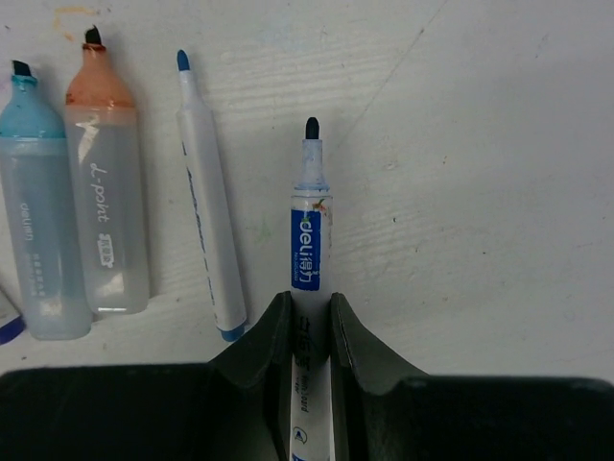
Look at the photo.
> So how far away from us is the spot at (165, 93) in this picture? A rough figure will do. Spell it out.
fourteen centimetres
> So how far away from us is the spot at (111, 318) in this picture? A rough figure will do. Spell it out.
sixteen centimetres
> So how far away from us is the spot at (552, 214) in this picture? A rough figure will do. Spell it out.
sixteen centimetres
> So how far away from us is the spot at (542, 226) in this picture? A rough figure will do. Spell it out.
sixteen centimetres
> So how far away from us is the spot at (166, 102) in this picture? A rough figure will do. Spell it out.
fourteen centimetres
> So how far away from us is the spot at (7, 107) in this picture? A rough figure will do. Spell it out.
thirteen centimetres
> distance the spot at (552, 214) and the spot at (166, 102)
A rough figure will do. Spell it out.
seventeen centimetres
